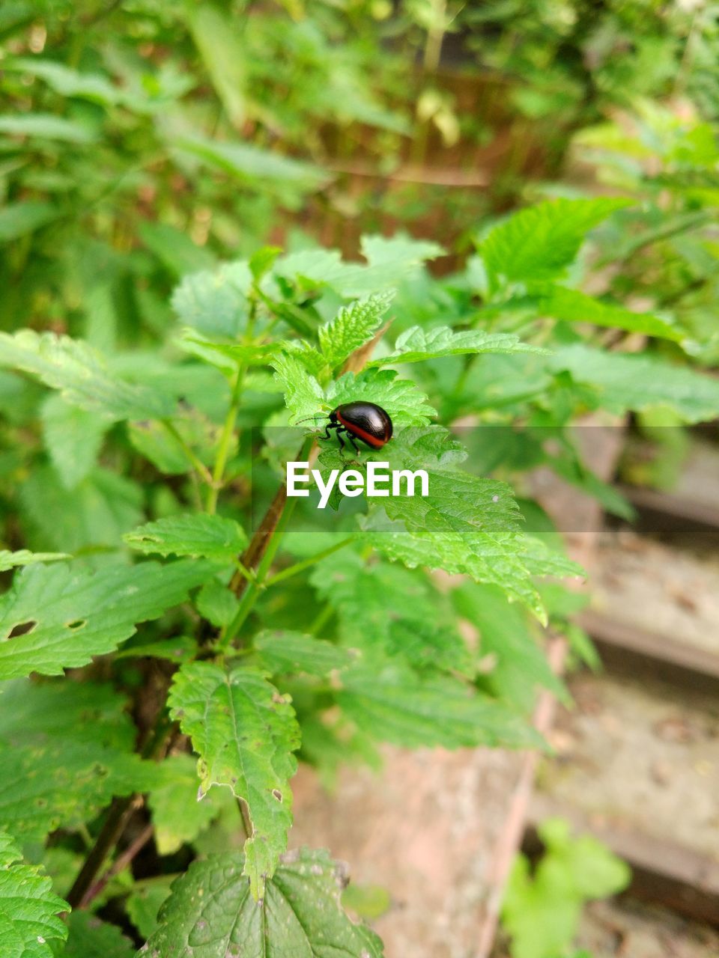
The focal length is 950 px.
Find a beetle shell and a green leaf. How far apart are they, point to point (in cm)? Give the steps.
Beetle shell: pixel (365, 421), depth: about 11.3 cm
Green leaf: pixel (243, 750), depth: about 11.6 cm
Gap in the image plane: about 4.3 cm
Depth gap = 11.6 - 11.3 = 0.3 cm
Straight-line distance = sqrt(gap in the image plane^2 + depth gap^2) = sqrt(4.3^2 + 0.3^2) = 4.3 cm
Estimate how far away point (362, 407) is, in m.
0.113
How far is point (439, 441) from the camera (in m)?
0.115
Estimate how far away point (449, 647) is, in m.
0.160
